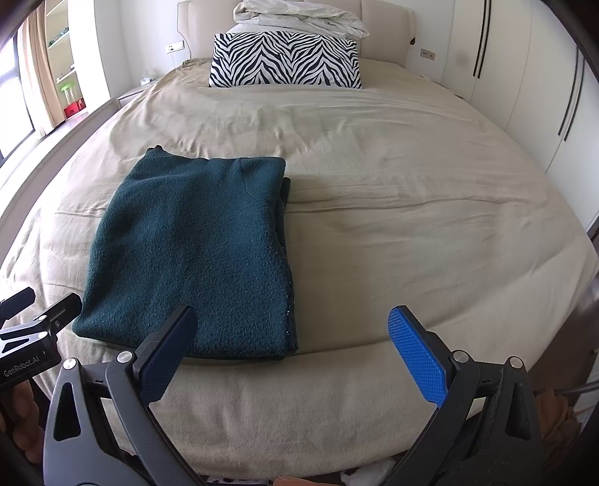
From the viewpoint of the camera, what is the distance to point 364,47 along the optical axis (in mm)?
1318

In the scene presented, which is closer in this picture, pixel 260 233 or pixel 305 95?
pixel 260 233

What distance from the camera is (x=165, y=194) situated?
241 mm

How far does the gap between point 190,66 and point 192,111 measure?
124.1 cm

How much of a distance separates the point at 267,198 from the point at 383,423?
0.780ft

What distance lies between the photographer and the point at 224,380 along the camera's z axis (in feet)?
0.516

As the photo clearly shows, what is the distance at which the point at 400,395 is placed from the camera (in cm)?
14.7

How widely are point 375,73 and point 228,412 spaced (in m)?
1.356

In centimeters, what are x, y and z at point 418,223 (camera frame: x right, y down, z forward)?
(16.3, -2.1, 27.2)

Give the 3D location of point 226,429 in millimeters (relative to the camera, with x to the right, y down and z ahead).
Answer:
(-53, 148, 130)

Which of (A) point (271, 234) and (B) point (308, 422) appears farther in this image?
(A) point (271, 234)

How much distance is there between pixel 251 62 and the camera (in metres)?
0.673

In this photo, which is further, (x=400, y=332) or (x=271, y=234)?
(x=271, y=234)

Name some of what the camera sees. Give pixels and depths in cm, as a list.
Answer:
- sweater [195,254]: 20.4 cm
- zebra pillow [285,60]: 67.6 cm

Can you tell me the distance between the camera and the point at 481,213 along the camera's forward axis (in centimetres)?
29.3

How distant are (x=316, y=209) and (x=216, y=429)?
258mm

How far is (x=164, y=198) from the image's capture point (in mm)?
238

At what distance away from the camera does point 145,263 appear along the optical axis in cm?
19.4
